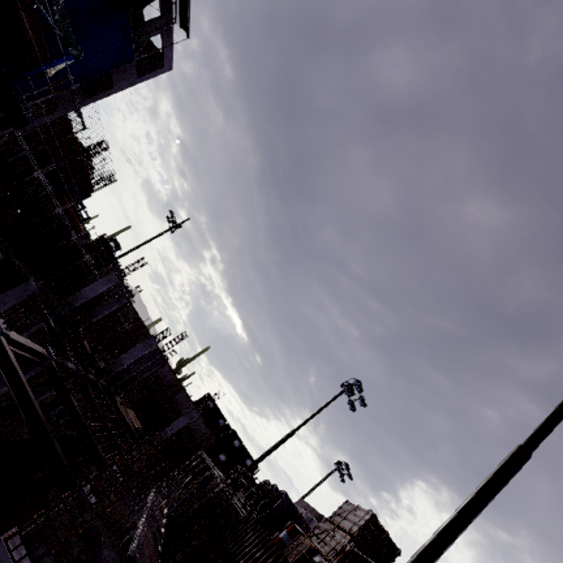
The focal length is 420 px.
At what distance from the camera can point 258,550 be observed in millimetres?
13160

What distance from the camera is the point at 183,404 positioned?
55.2 meters

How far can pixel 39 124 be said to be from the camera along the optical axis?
81.3ft

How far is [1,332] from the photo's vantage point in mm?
10490

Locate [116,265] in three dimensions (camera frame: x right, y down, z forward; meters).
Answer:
(-17.20, -1.78, 41.11)

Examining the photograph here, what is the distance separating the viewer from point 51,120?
989 inches

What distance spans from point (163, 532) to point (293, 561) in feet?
42.0

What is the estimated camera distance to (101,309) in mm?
30242

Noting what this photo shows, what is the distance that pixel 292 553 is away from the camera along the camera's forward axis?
13.7m

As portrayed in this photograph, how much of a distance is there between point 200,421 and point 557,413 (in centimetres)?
4935

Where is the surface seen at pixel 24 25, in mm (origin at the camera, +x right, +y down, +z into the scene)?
(-5363, -5323, 7619)

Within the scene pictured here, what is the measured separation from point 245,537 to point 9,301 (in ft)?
50.4

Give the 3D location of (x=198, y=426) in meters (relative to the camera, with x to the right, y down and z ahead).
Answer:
(-11.19, 18.52, 54.89)

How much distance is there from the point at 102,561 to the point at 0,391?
26.2ft

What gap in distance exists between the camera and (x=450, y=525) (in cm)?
998

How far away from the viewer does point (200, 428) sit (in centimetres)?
5276
